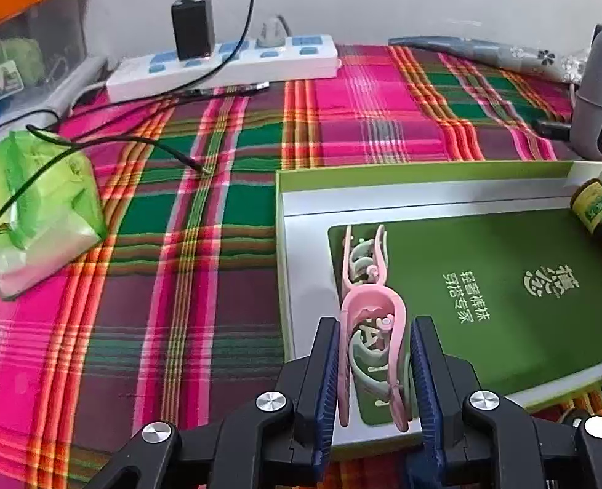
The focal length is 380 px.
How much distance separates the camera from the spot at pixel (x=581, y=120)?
24.6cm.
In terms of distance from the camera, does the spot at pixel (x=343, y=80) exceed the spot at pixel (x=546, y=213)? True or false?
True.
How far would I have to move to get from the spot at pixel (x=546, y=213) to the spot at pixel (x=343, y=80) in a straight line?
24.2cm.
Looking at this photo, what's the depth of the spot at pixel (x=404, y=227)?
22.0cm.
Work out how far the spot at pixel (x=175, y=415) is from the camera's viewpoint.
15.7cm.
